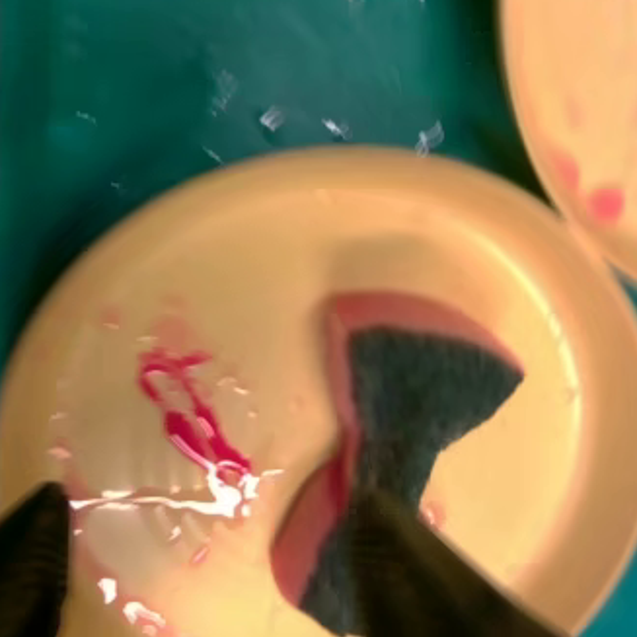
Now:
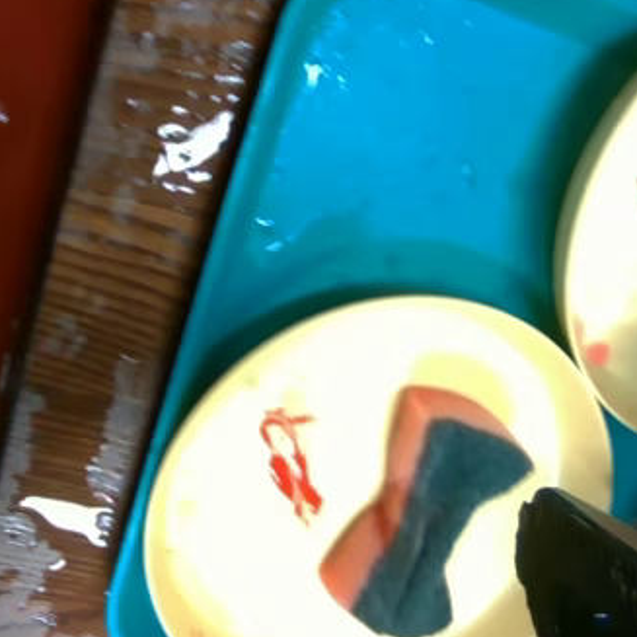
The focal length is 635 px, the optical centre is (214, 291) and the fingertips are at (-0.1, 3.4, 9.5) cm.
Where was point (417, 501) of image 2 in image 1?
[369, 447]
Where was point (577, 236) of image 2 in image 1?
[524, 27]
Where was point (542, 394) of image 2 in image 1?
[525, 275]
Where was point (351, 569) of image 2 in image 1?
[299, 552]
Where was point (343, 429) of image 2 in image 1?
[256, 363]
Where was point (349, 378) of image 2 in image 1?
[245, 292]
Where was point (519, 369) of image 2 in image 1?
[487, 246]
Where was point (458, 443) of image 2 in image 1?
[396, 359]
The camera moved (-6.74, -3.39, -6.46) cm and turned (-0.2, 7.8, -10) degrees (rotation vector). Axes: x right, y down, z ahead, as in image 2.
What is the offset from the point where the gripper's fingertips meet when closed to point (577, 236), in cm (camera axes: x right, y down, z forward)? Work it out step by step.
Same point in image 1: (524, 27)
Lens distortion: small
With the camera's turn undone = (524, 27) rotated by (0.2, -7.8, 10) degrees = (462, 87)
Disparity in y = 87 − 236 = -149 px
Pixels from centre = 87 − 291 = -204 px
Depth = (focal length × move down − pixels from centre × move ahead) / disparity = (635 × (-3.39) − (-204) × (-6.46)) / (-149) = (-2152.65 − 1317.84) / (-149) = -3470.49 / (-149) = 23.3 cm
Right of the camera = (x − centre x) × depth / focal length = (577 − 214) × 23.3 / 635 = 13.3 cm
Down from the camera = (y − centre y) × depth / focal length = (236 − 291) × 23.3 / 635 = -2.0 cm
From the fingertips = (right, down, depth) − fingertips = (13.3, -2.0, 23.3) − (-0.1, 3.4, 9.5) = (13.4, -5.4, 13.8) cm
Would the fingertips close on that exact spot? no
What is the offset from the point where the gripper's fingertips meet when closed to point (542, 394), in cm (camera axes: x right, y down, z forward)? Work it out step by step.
Same point in image 1: (525, 275)
Lens distortion: small
With the camera's turn undone = (525, 275) rotated by (0.2, -7.8, 10) degrees = (423, 318)
Disparity in x = 423 − 542 = -119 px
Pixels from centre = 423 − 214 = 209 px
Depth = (focal length × move right − pixels from centre × move ahead) / disparity = (635 × (-6.74) − 209 × (-6.46)) / (-119) = (-4279.9 − (-1350.14)) / (-119) = -2929.76 / (-119) = 24.6 cm
Right of the camera = (x − centre x) × depth / focal length = (542 − 214) × 24.6 / 635 = 12.7 cm
Down from the camera = (y − centre y) × depth / focal length = (394 − 291) × 24.6 / 635 = 4.0 cm
From the fingertips = (right, down, depth) − fingertips = (12.7, 4.0, 24.6) − (-0.1, 3.4, 9.5) = (12.8, 0.6, 15.1) cm
Would the fingertips close on that exact spot? no
